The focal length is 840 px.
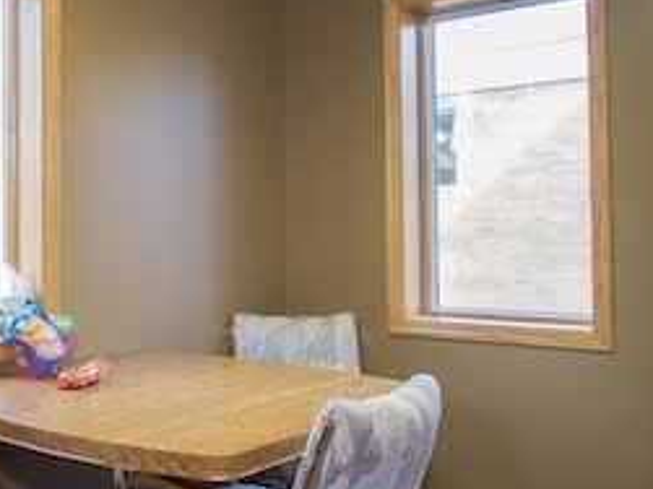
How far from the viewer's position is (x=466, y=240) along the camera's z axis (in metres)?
3.76

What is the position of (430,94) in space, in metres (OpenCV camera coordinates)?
(0.43, -0.66, 3.84)

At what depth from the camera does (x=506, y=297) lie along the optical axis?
3.68 metres

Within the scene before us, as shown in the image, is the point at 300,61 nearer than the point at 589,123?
No

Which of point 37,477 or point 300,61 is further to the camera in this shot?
point 300,61

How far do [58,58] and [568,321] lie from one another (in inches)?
86.9

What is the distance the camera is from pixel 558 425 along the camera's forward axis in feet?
11.2

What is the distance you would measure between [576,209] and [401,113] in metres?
0.81

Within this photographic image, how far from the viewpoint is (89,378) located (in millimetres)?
2561

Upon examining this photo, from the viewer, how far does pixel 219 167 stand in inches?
144

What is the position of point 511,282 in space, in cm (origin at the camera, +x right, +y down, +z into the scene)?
(73, 15, 366)

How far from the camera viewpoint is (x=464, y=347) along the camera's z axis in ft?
11.8

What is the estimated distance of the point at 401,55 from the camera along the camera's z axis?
375 cm

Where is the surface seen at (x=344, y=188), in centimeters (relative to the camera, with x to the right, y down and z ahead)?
(6, -25, 386)

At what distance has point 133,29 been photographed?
3.23 m

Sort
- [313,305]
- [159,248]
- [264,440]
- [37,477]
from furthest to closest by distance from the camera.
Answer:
[313,305] → [159,248] → [37,477] → [264,440]

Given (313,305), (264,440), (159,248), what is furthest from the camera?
(313,305)

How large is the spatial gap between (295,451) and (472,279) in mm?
1872

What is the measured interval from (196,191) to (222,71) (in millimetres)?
562

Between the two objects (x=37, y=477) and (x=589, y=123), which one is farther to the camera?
(x=589, y=123)

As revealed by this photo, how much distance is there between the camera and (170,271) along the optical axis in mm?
3402

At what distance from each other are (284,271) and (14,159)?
1522 mm

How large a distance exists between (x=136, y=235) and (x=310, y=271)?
100 centimetres
